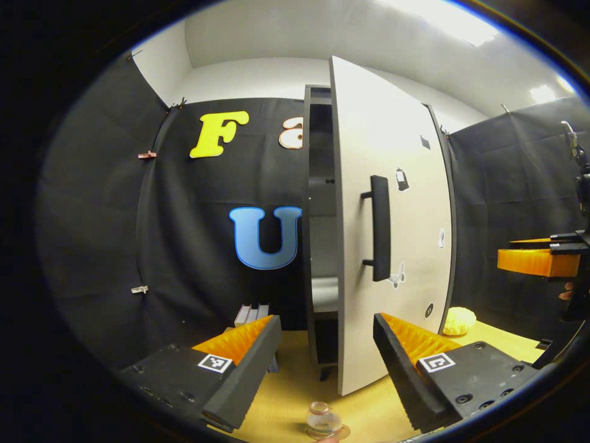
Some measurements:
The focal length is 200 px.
From where the picture was taken, pixel (301, 367) is about 0.49 meters away.
By my estimate, pixel (466, 130) is 0.80 meters from the camera.
The distance from the camera to pixel (220, 218) comes out to 0.83 meters.
The depth of pixel (246, 123) is 0.88 meters.
In camera coordinates, pixel (183, 273) has a depth of 0.79 meters.
Seen from the camera, pixel (302, 308) lies at a depth of 0.82 meters.
The distance from the camera to pixel (212, 329) comes out to 0.78 meters.
